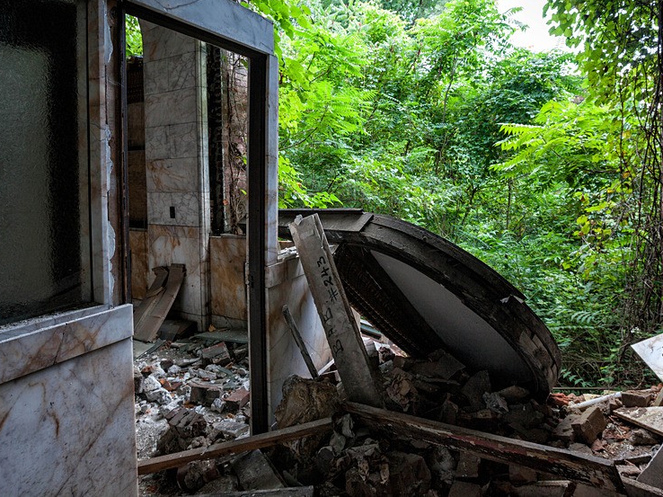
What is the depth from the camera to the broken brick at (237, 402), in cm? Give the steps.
Edge pixels: (222, 412), (246, 389)
Actual size across the view ~ 29.3 cm
Apparent size = sqrt((246 - 222)**2 + (412 - 389)**2) = 33 px
Focal length ~ 420 px
Distance = focal length * actual size / apparent size = 420 * 29.3 / 33 = 372.9 cm
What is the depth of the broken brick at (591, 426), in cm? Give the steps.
Edge pixels: (603, 411), (576, 441)
Actual size across the view ~ 27.4 cm
Apparent size = sqrt((603 - 576)**2 + (441 - 411)**2) = 40 px
Distance = focal length * actual size / apparent size = 420 * 27.4 / 40 = 287.7 cm
